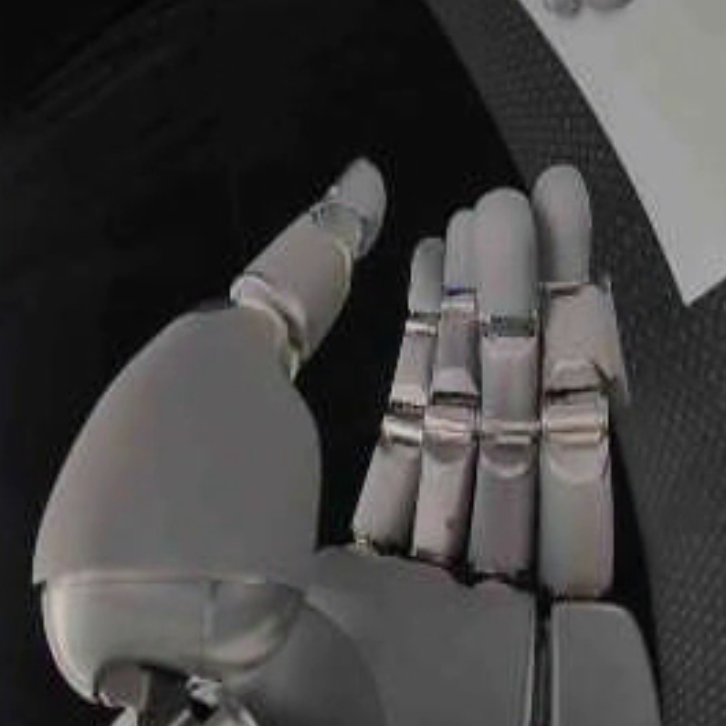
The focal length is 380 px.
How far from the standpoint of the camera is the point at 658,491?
0.718 feet

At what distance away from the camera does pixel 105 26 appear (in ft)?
3.199

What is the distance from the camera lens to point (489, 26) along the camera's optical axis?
0.280 metres

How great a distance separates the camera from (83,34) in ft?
3.091

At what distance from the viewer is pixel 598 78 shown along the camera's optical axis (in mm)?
170

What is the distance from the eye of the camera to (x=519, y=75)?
0.873 feet

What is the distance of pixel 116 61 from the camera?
91.7cm

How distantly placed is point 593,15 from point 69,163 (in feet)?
4.027

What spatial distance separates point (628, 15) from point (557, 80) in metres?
0.092

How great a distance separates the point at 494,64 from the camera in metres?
0.300

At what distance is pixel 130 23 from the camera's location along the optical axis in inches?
38.32

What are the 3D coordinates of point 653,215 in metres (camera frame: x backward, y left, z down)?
(-0.167, -0.167, -0.064)

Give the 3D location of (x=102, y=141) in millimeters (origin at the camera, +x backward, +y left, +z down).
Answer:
(-809, 739, -502)

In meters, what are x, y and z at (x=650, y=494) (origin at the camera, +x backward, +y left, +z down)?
(-0.230, -0.221, 0.083)
